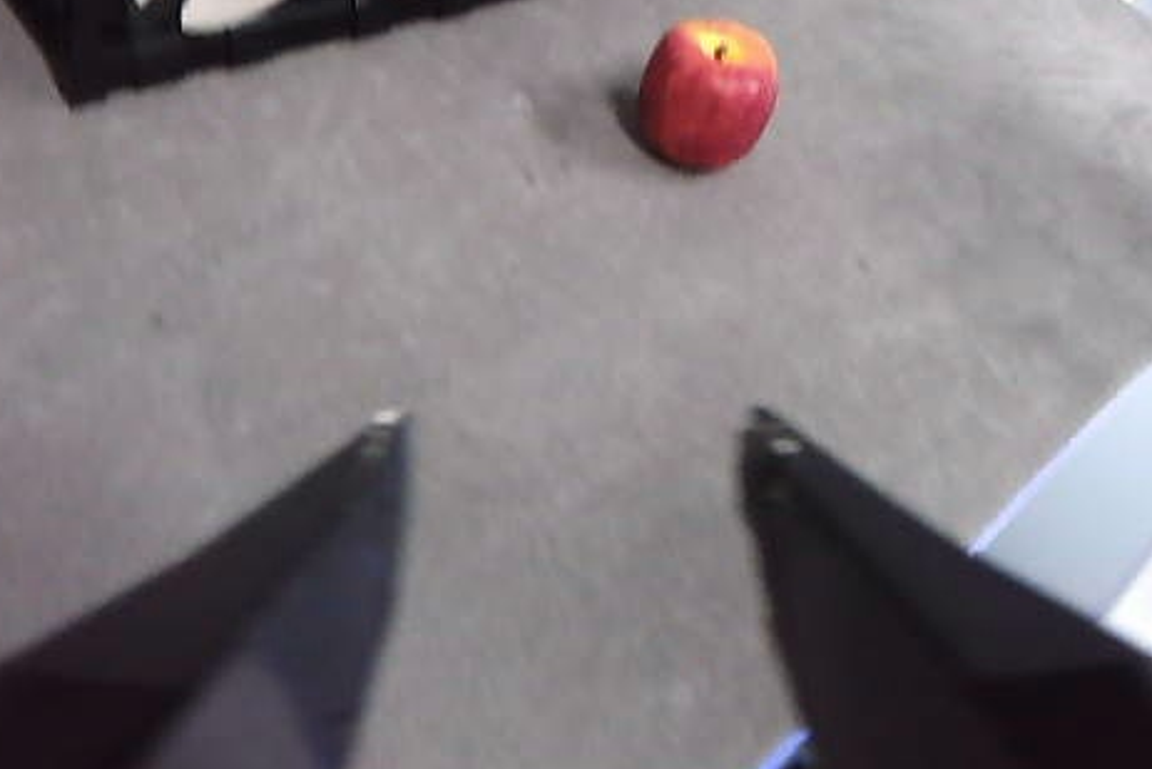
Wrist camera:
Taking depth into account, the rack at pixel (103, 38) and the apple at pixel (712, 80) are 11.2 in apart.
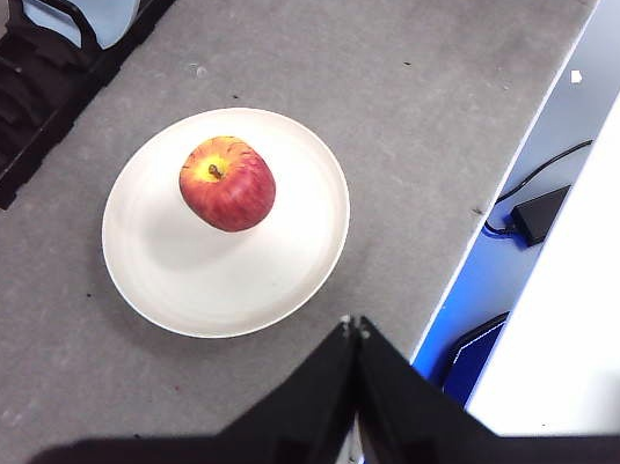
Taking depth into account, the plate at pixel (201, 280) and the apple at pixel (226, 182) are 3.9 in apart.
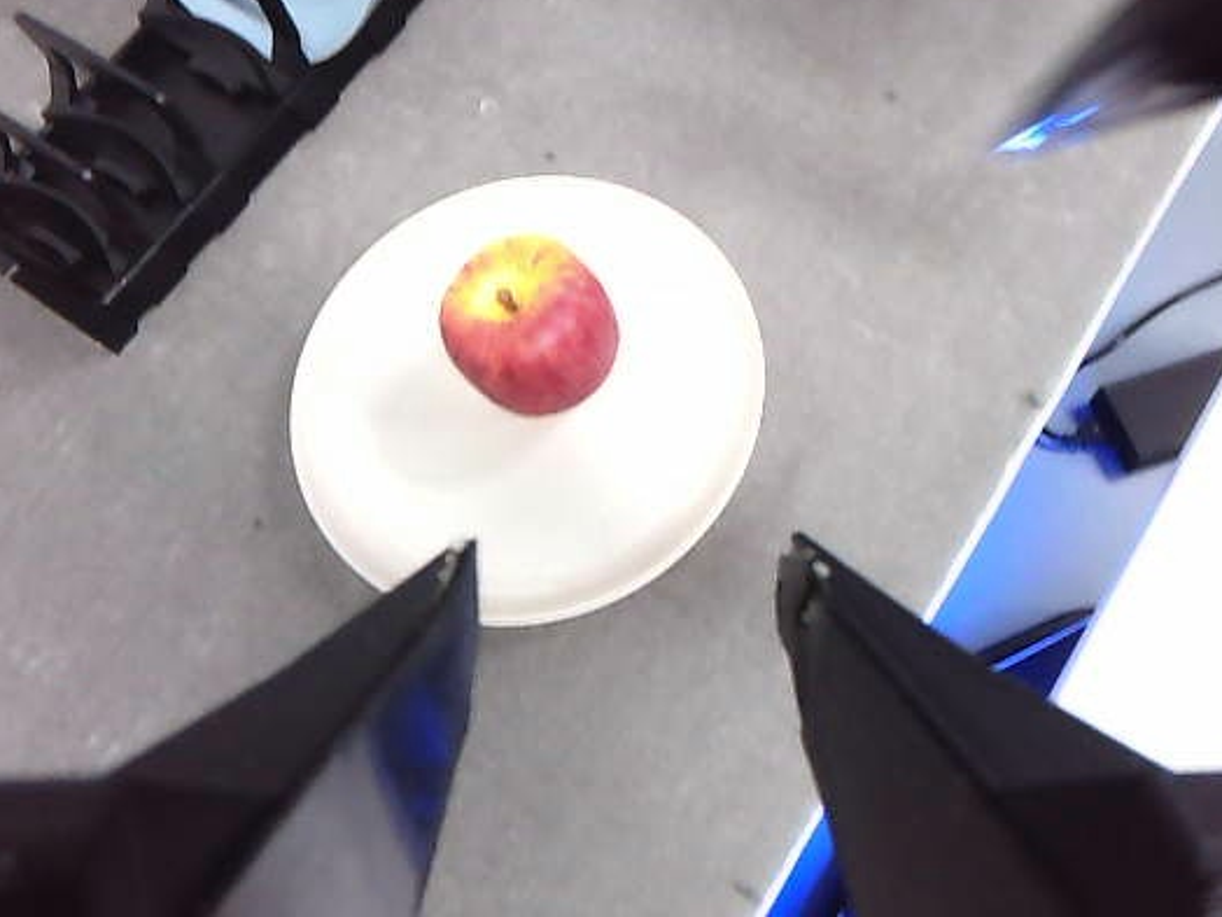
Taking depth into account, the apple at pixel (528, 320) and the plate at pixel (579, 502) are 3.5 in apart.
